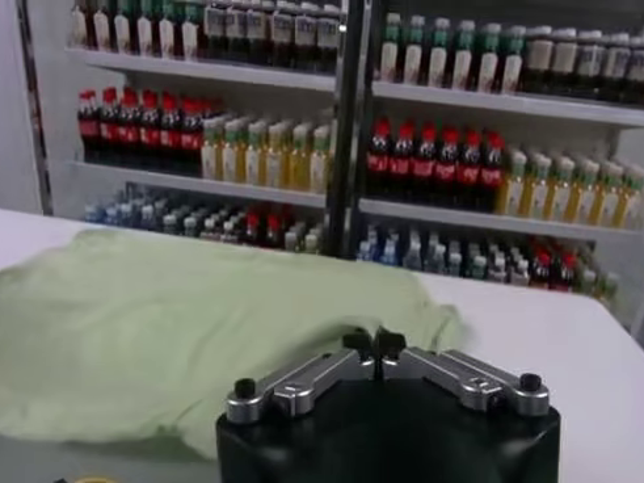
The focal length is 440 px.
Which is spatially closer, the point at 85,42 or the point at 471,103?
the point at 471,103

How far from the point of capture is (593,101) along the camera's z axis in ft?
4.019

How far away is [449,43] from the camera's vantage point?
1.264m

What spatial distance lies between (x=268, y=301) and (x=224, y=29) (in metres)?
1.100

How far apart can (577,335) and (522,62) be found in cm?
99.7

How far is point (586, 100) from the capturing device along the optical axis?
1229 millimetres

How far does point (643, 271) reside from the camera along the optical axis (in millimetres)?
1295

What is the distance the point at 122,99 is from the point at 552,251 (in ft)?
4.971

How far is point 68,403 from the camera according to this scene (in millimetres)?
386

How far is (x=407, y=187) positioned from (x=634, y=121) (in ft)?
2.267

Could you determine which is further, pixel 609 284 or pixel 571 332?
pixel 609 284

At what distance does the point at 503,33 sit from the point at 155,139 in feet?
3.711

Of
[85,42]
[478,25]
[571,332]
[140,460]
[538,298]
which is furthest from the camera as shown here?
[85,42]

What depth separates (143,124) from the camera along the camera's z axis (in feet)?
4.847

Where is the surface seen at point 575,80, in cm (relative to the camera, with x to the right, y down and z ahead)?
(74.7, -47.5, 121.7)

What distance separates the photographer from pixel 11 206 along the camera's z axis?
94.64 inches

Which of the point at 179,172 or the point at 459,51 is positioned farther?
the point at 179,172

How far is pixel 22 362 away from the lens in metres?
0.437

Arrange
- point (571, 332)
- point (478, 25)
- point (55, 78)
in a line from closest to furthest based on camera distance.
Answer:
point (571, 332), point (478, 25), point (55, 78)

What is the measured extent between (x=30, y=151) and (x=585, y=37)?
2.450 metres

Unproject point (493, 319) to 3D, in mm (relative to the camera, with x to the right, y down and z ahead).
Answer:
(230, 104, 559)

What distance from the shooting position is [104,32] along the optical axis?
4.725 feet

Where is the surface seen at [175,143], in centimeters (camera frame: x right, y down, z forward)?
(-47.4, -31.8, 147.2)
